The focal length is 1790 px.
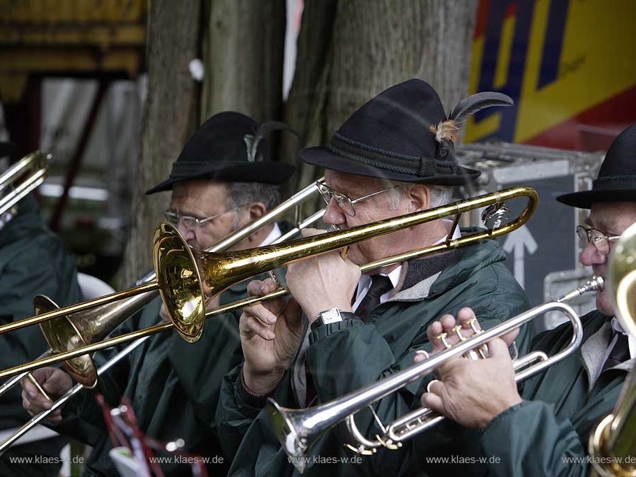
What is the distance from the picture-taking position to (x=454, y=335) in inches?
159

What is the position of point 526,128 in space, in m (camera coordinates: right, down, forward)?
(1.07, -0.56, 9.17)

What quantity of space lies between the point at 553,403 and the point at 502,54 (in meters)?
5.24

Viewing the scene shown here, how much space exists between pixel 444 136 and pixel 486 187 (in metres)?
1.98

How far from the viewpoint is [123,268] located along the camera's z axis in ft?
30.3

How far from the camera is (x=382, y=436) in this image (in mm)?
4136

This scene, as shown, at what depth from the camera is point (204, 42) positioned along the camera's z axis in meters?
8.71

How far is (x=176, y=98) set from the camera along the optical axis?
8.78 metres

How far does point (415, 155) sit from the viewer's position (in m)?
4.96

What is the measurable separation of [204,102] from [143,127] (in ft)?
1.76

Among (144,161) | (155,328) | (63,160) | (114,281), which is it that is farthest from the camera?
(63,160)

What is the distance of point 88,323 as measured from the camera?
5.66 m

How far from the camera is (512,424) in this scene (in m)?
3.80

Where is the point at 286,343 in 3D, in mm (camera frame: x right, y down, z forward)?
(-91, 303, 5184)

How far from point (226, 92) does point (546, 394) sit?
14.1 ft

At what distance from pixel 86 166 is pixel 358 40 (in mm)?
18935

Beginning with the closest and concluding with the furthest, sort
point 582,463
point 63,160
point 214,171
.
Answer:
1. point 582,463
2. point 214,171
3. point 63,160

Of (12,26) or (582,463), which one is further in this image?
(12,26)

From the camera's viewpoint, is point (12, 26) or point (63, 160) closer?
point (12, 26)

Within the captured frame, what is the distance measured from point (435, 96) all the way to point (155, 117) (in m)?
3.94

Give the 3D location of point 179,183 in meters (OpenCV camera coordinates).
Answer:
(-0.52, -0.21, 6.73)

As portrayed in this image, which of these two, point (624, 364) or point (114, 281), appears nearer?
point (624, 364)

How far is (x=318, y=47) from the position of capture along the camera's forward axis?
26.9ft
